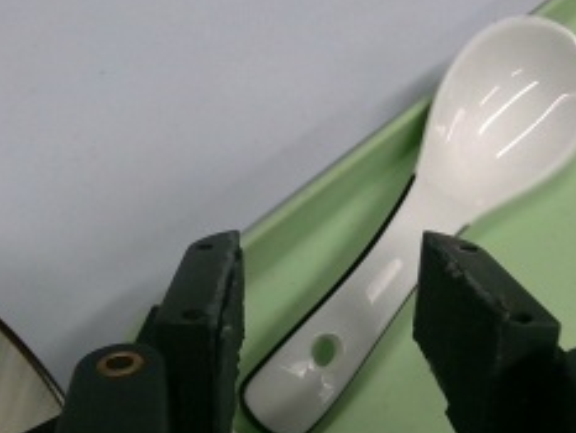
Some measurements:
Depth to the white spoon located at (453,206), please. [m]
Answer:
0.151 m.
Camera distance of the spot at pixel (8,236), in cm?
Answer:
13.7 cm.
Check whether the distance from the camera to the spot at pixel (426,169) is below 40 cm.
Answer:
Yes.
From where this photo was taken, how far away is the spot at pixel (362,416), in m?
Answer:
0.119 m.
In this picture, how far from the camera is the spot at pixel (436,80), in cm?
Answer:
18.3 cm.
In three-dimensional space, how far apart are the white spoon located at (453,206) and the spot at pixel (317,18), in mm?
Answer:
88 mm.
